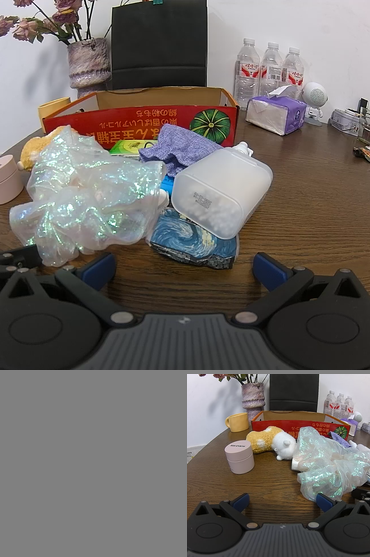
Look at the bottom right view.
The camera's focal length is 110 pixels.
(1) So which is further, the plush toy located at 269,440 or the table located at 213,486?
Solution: the plush toy
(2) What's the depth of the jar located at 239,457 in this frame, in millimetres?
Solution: 185 millimetres
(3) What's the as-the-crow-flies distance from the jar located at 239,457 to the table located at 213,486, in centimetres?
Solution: 8.0 centimetres
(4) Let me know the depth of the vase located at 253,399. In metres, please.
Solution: 0.461 metres
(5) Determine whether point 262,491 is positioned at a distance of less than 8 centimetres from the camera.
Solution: no
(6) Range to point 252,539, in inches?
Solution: 1.8 inches
